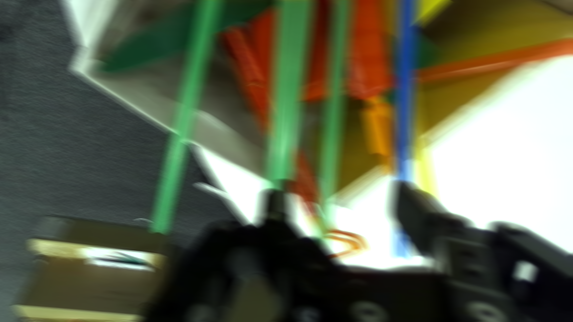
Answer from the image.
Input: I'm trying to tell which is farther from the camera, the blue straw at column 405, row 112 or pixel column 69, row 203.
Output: Pixel column 69, row 203 sits farther back.
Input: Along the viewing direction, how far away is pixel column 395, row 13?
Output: The camera is 14.8 cm from pixel column 395, row 13.
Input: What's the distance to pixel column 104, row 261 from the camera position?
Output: That's 158.7 cm.
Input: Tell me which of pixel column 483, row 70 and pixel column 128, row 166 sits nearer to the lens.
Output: pixel column 483, row 70
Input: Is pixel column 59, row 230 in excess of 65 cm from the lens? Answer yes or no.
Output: yes
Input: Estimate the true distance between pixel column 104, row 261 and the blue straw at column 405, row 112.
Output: It's about 181.5 cm.
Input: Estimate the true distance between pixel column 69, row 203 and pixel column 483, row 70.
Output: ~179.3 cm
